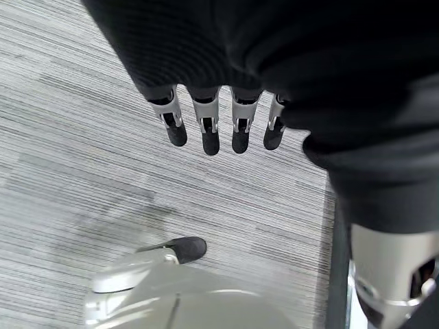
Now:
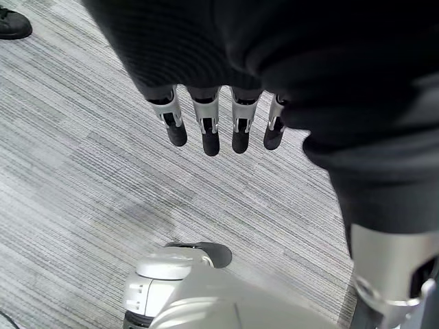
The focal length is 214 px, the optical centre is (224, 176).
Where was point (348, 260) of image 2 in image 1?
[316, 219]
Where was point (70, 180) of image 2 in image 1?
[11, 211]
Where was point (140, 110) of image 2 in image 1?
[73, 117]
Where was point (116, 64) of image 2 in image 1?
[33, 73]
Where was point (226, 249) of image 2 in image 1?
[198, 240]
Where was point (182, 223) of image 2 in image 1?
[148, 226]
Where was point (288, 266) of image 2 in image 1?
[262, 240]
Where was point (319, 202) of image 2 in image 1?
[280, 172]
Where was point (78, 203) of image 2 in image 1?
[27, 233]
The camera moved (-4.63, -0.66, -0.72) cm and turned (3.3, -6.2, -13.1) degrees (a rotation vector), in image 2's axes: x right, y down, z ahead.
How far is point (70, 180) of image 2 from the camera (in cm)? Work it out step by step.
In image 1: (11, 211)
Lens distortion: small
Without the rotation = (11, 211) rotated by (-3.3, 6.2, 13.1) degrees = (48, 177)
Disparity in x = 48 - 70 = -22 px
Pixels from centre = 48 - 224 = -176 px
Depth = (focal length * move right - pixels from centre * move ahead) / disparity = (214 * (-4.63) - (-176) * (-0.72)) / (-22) = (-990.82 - 126.72) / (-22) = -1117.54 / (-22) = 50.8 cm
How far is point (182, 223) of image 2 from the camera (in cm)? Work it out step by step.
In image 1: (148, 226)
Lens distortion: small
Without the rotation = (148, 226) rotated by (-3.3, 6.2, 13.1) degrees = (162, 221)
Disparity in x = 162 - 182 = -20 px
Pixels from centre = 162 - 224 = -62 px
Depth = (focal length * move right - pixels from centre * move ahead) / disparity = (214 * (-4.63) - (-62) * (-0.72)) / (-20) = (-990.82 - 44.64) / (-20) = -1035.46 / (-20) = 51.8 cm
